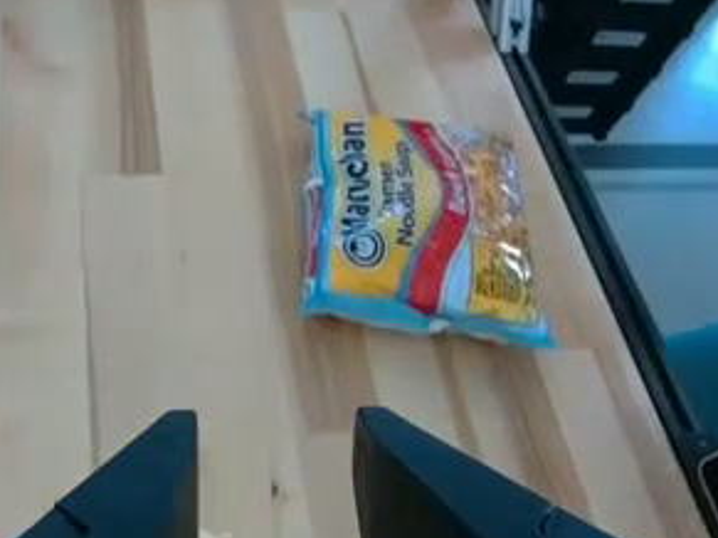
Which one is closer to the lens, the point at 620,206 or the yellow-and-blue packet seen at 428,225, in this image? the yellow-and-blue packet seen at 428,225
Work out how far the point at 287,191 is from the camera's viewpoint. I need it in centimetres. approximately 44.2 centimetres
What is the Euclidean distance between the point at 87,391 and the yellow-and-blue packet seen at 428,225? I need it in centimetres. approximately 17.9 centimetres
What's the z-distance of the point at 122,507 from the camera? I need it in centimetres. approximately 7.1 centimetres
